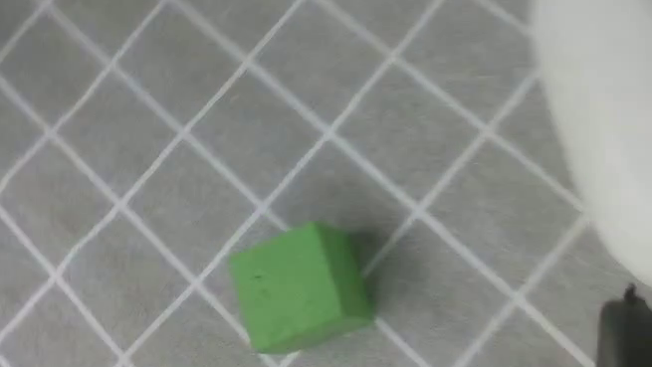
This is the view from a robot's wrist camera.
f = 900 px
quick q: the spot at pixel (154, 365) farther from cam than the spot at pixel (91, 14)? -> no
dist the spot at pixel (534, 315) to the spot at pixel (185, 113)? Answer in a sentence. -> The Euclidean distance from the spot at pixel (534, 315) to the spot at pixel (185, 113) measures 0.169m.
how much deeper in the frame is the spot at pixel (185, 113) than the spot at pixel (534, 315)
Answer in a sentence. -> Relative to the camera, the spot at pixel (185, 113) is deeper than the spot at pixel (534, 315) by 0.073m.
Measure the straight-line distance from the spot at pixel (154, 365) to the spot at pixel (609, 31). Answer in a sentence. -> A string stretched from the spot at pixel (154, 365) to the spot at pixel (609, 31) would measure 0.213m.
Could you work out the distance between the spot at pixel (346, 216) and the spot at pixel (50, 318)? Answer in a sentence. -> The distance of the spot at pixel (346, 216) from the spot at pixel (50, 318) is about 0.133m.
